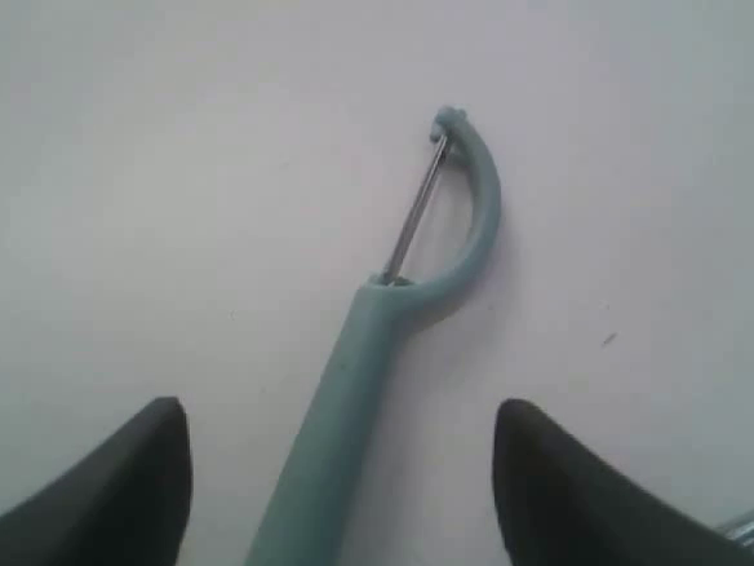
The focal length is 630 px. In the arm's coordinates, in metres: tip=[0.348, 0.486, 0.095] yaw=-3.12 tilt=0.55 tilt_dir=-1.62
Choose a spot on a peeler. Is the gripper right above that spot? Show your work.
Peeler: at (313, 529)
Spot straight below the gripper: (322, 434)
Gap right in the picture ≈ -0.002 m
Gap up in the picture ≈ -0.026 m
Picture right, in the arm's axes = (cos(yaw), sin(yaw)) = (cos(-3.12), sin(-3.12)) = (-1.000, -0.022)
Picture up, in the arm's axes = (-sin(yaw), cos(yaw)) = (0.022, -1.000)
Move = gap right · picture right + gap up · picture up = -0.002 · (-1.000, -0.022) + (-0.026) · (0.022, -1.000) = (0.001, 0.026) m
Goal = tip + move = (0.348, 0.486) + (0.001, 0.026) = (0.349, 0.512) m
Distance to move = √(0.001² + 0.026²) = 0.026 m
Lined up (within 0.02 m)? 0.026 ≥ 0.02, so no
